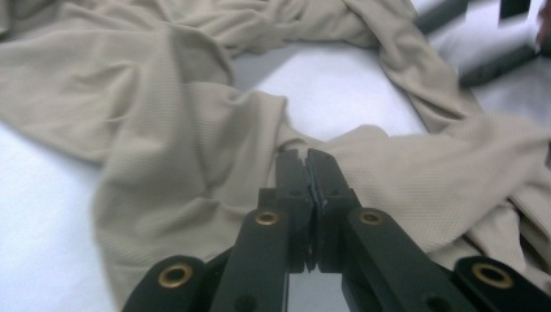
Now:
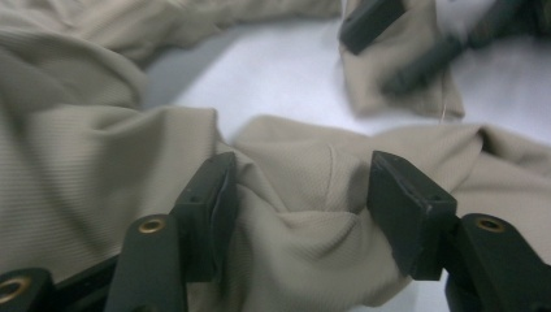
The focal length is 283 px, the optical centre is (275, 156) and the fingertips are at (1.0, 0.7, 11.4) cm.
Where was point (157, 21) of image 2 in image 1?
[253, 30]
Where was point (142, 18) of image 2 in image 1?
[244, 26]
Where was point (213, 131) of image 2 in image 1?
[281, 115]
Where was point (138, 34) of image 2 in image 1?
[239, 37]
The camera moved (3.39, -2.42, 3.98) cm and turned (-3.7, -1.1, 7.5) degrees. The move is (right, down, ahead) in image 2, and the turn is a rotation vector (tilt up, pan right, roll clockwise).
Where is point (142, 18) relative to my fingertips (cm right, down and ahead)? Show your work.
In image 1: (244, 26)
Lens distortion: small
With the camera's turn undone = (244, 26) rotated by (3.7, 1.1, -7.5) degrees = (230, 9)
Disparity in x = 230 − 142 = 88 px
Pixels from centre = 230 − 275 = -45 px
Depth = (focal length × move right − pixels from centre × move ahead) ÷ disparity = (283 × 3.39 − (-45) × 3.98) ÷ 88 = (959.37 − (-179.1)) ÷ 88 = 1138.47 ÷ 88 = 12.9 cm
Right of the camera = (x − centre x) × depth ÷ focal length = (142 − 275) × 12.9 ÷ 283 = -6.1 cm
Down from the camera = (y − centre y) × depth ÷ focal length = (18 − 156) × 12.9 ÷ 283 = -6.3 cm
From the fingertips = (right, down, depth) − fingertips = (-6.1, -6.3, 12.9) − (1.0, 0.7, 11.4) = (-7.1, -7.0, 1.5) cm
Would the fingertips close on that exact spot? no
